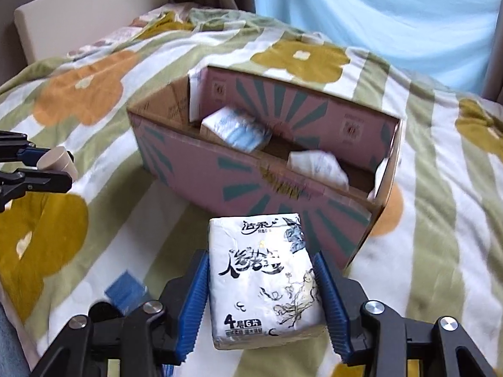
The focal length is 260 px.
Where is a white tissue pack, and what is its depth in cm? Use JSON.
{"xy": [264, 299], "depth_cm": 9.7}
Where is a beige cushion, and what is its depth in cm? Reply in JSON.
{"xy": [73, 16], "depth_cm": 54.0}
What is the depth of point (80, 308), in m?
0.22
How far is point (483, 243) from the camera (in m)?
0.27
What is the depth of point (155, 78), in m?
0.49
